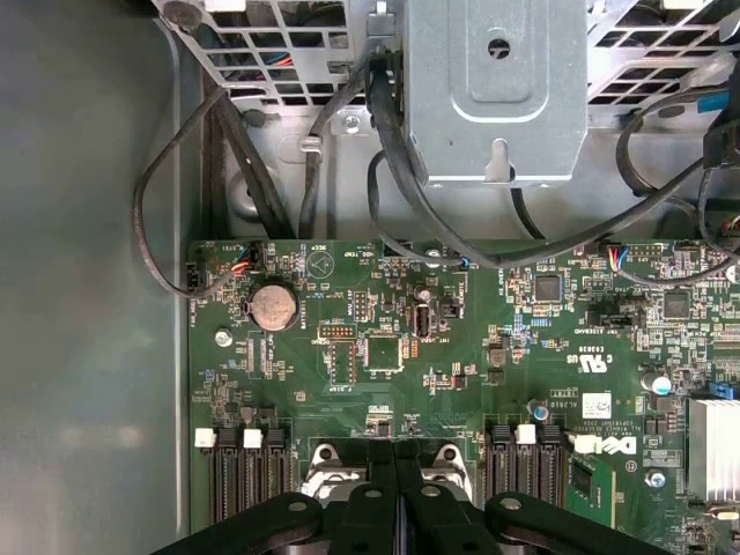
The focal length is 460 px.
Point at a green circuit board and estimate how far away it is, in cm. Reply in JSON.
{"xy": [399, 347], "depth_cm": 20.7}
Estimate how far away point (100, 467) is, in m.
0.146
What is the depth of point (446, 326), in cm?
20.6
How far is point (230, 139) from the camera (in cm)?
21.4
